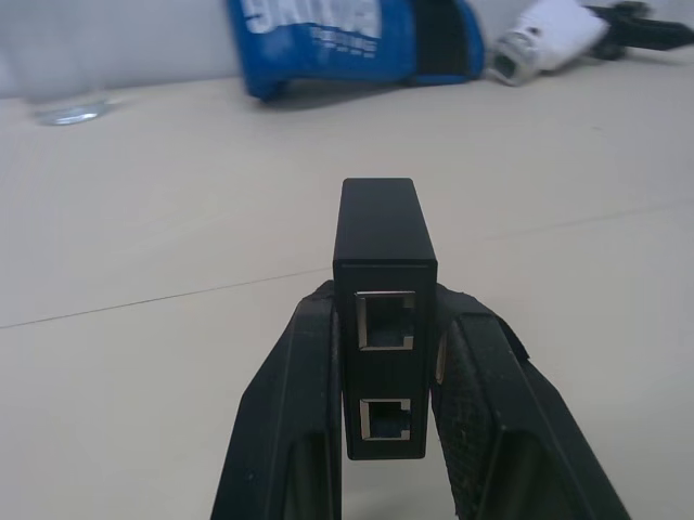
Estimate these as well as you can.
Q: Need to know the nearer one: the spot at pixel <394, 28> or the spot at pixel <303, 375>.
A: Pretty sure it's the spot at pixel <303, 375>.
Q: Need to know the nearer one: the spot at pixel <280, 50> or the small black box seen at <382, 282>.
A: Pretty sure it's the small black box seen at <382, 282>.
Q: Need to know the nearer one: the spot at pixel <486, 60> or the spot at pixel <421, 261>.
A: Pretty sure it's the spot at pixel <421, 261>.
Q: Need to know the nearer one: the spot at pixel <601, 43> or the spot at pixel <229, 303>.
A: Pretty sure it's the spot at pixel <229, 303>.
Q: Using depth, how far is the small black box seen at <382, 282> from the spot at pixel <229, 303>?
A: Straight line: 14.9 cm.
